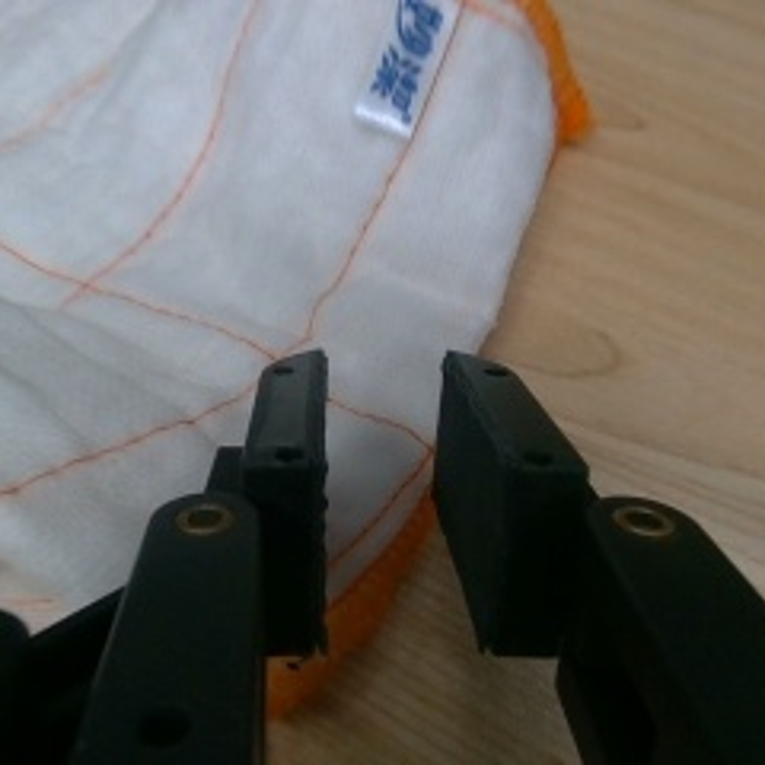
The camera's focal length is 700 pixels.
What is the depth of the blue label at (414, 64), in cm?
15.7
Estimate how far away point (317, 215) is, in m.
0.14
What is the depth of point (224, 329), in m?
0.13
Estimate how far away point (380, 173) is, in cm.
14.3
